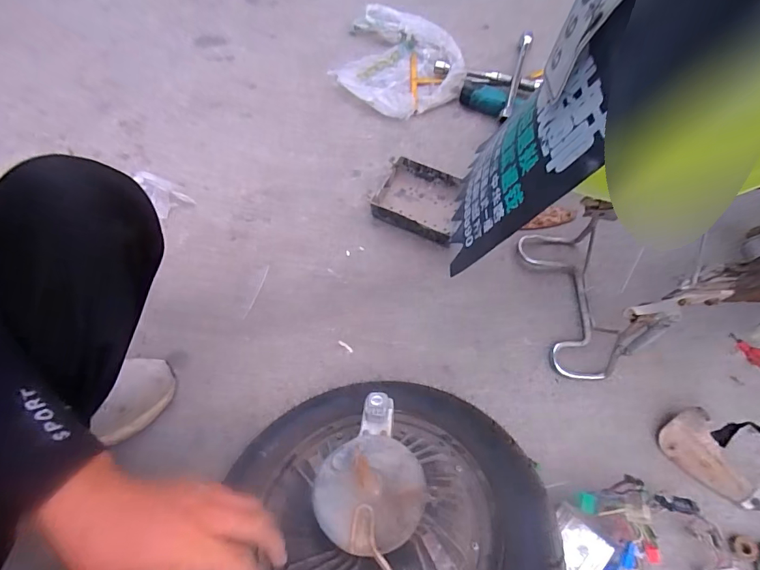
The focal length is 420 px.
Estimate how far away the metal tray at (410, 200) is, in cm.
76.6
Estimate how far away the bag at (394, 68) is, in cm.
93.9
